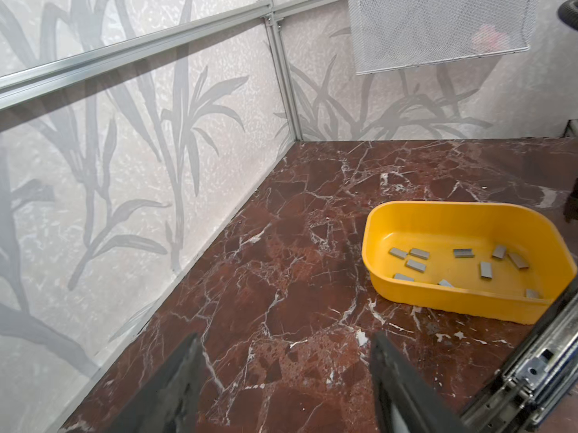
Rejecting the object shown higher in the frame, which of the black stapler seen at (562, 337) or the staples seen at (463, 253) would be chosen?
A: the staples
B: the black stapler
B
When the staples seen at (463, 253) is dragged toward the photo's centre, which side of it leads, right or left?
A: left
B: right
A
